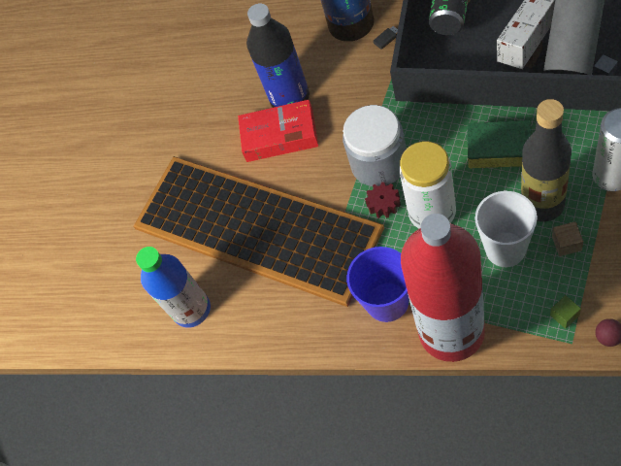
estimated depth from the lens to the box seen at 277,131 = 134 cm
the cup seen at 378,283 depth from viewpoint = 123 cm
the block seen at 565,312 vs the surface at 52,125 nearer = The block seen at 565,312
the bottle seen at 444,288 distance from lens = 95 cm
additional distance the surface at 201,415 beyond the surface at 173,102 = 66 cm
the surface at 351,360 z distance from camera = 119 cm
